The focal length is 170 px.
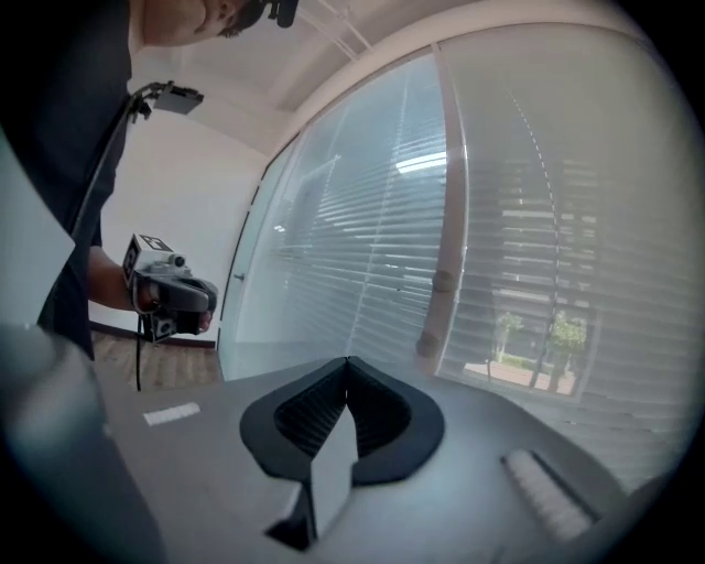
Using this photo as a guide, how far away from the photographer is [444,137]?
272 mm

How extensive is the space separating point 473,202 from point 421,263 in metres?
0.132

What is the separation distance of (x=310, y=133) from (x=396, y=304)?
1256 mm

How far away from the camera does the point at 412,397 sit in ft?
0.201

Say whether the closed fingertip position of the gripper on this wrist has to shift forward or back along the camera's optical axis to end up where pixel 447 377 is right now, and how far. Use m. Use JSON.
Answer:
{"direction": "forward", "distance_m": 0.079}

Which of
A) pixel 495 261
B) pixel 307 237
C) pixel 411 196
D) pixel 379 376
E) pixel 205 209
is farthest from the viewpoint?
pixel 205 209

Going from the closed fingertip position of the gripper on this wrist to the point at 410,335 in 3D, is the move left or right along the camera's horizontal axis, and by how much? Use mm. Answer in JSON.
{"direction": "right", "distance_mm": 108}

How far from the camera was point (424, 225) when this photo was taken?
28.1cm

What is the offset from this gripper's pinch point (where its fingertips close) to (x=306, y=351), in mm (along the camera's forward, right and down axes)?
(329, -110, 157)

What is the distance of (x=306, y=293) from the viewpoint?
0.498m

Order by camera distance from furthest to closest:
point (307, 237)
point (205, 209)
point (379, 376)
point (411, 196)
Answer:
point (205, 209) > point (307, 237) > point (411, 196) > point (379, 376)

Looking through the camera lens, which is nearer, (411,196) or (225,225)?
(411,196)

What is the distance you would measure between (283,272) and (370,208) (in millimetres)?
418

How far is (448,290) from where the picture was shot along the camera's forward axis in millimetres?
213

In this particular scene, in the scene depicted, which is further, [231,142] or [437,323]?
[231,142]

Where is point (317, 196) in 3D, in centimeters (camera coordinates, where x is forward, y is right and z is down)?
(59.7, -11.8, -30.5)

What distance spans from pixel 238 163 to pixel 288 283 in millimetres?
1683

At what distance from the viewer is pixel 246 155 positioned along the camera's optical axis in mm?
1380

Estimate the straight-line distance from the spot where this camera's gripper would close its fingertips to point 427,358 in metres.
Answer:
0.167

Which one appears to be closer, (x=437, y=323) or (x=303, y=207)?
(x=437, y=323)

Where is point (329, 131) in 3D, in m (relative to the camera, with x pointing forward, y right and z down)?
(0.707, -0.098, -0.754)

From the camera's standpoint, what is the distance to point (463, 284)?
0.203 metres

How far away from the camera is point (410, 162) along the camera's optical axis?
0.331 metres

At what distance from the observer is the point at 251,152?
140.6cm

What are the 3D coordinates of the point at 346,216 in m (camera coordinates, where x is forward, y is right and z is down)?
(0.454, -0.006, -0.169)

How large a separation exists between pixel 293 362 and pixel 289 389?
18.62 inches

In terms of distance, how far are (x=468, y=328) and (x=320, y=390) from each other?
0.204 metres
